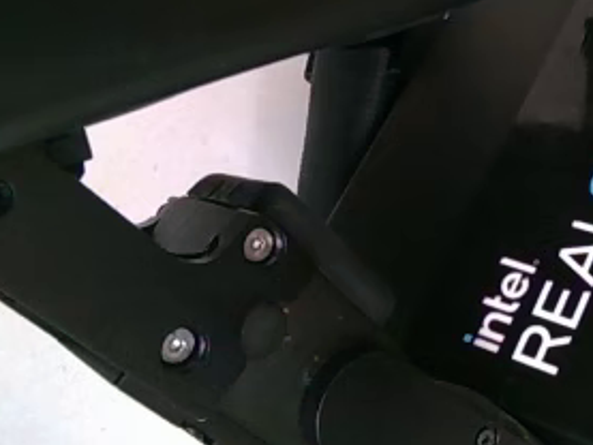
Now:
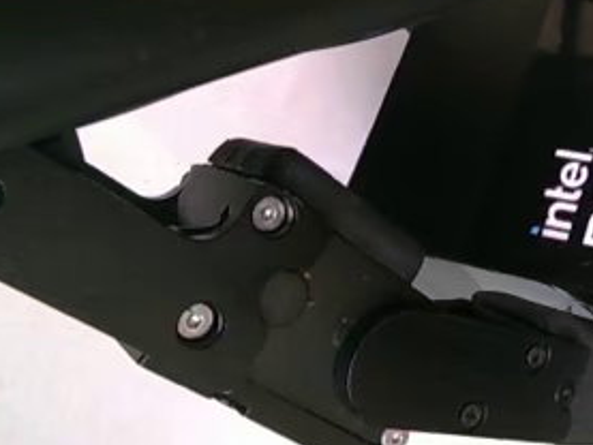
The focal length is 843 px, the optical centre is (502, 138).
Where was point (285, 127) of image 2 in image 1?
hidden
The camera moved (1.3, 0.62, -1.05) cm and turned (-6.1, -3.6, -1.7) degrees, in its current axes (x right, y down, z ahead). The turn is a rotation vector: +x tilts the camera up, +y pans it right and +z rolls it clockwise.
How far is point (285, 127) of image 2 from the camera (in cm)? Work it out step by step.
Same point in image 1: hidden, so can't triangulate
Depth ≈ 24.7 cm
